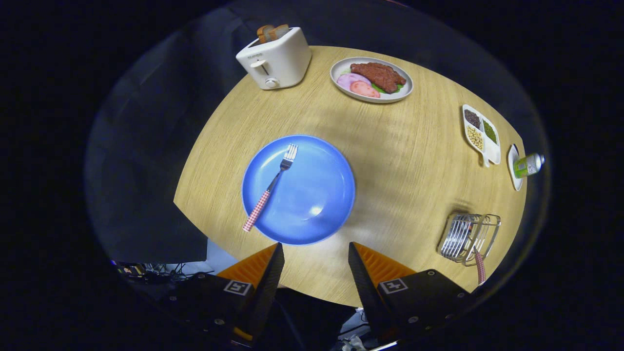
- lens-to-point (x=397, y=281) distance: 7 cm
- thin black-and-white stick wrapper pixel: not visible
- deeper of point (x=203, y=263) and the round wooden table near (x=390, y=146): point (x=203, y=263)
- point (x=451, y=187) distance to camera: 23 cm
- pixel of the big blue plate: (x=317, y=195)
- the fork camera depth: 26 cm
